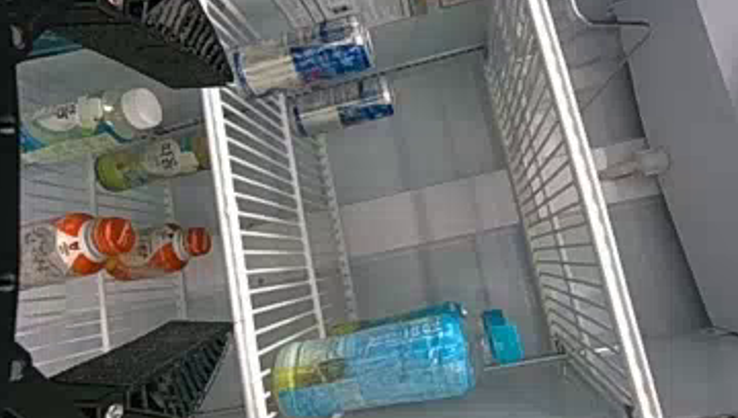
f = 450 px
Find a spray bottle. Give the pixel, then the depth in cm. I can't see the spray bottle here.
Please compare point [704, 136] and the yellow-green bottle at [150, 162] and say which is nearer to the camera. point [704, 136]
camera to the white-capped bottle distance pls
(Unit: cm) roughly 45.5 cm
